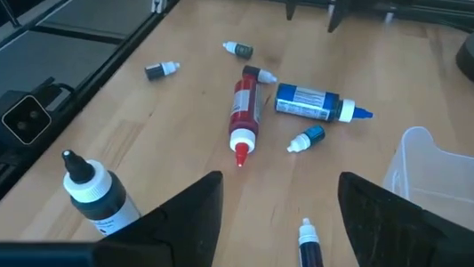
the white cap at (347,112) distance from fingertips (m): 0.262
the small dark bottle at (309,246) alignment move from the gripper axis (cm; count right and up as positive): (3.7, -11.5)
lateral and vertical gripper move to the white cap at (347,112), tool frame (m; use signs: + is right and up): (0.099, -0.030)
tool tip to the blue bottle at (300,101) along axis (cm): 25.0
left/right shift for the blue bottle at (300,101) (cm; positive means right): 4.3
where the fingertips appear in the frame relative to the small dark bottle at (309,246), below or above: above
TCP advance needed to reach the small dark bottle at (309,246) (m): 0.107
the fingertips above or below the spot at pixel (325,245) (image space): above
